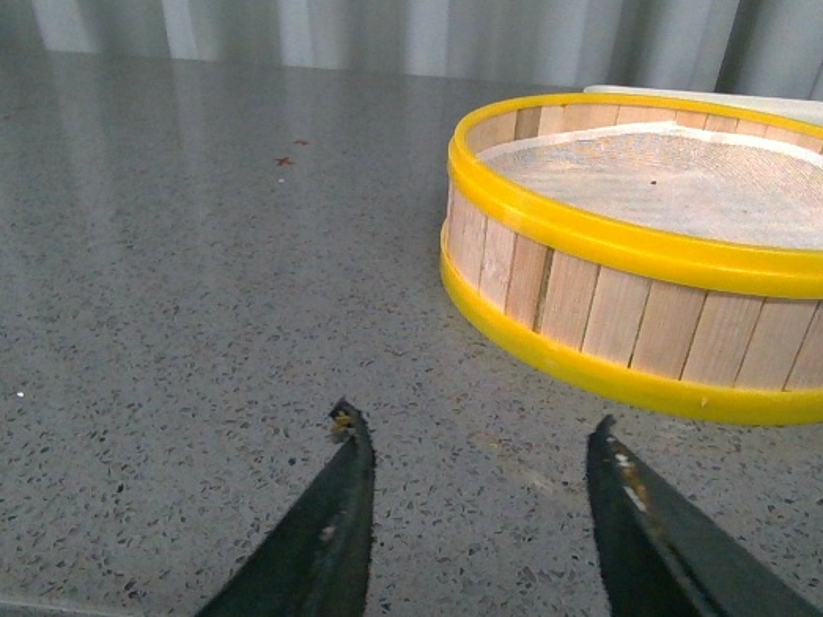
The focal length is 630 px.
Measured against the claw, the yellow-rimmed steamer basket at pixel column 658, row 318 lies right.
The yellow-rimmed steamer basket lies at roughly 8 inches from the camera.
